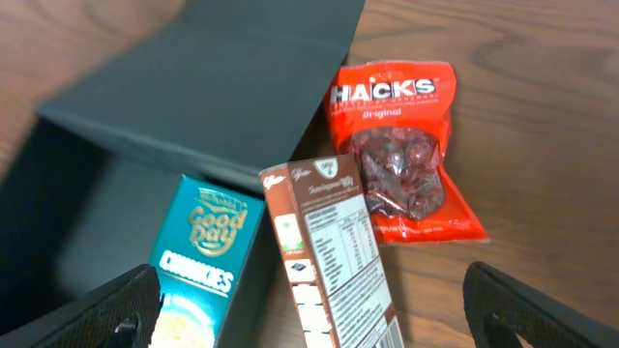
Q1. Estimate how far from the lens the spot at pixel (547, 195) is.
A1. 0.254 m

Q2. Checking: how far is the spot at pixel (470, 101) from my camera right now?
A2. 0.286 m

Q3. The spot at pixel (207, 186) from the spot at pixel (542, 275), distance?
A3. 0.264 m

